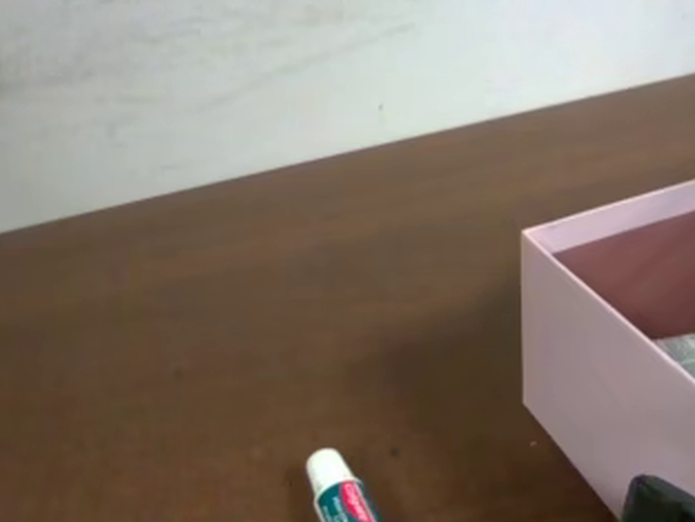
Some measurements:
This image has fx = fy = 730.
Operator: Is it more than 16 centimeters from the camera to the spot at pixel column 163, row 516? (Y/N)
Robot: Y
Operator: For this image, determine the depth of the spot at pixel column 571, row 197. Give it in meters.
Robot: Approximately 0.504 meters.
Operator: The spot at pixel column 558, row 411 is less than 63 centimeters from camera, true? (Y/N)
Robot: Y
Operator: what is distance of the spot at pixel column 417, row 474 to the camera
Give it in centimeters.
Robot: Roughly 31.6 centimeters from the viewpoint.
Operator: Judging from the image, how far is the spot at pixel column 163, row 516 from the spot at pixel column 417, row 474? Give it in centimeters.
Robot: Around 11.2 centimeters.
